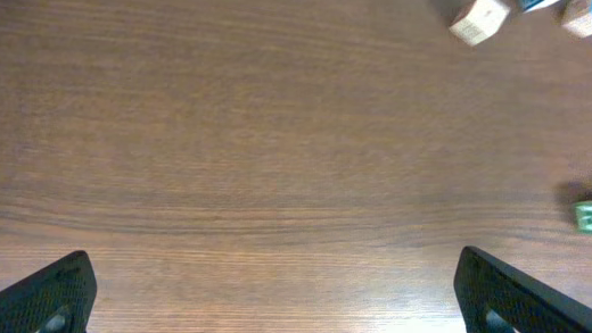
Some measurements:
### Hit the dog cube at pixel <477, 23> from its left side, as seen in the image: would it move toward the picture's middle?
no

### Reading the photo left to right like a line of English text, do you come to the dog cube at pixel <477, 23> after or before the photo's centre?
after

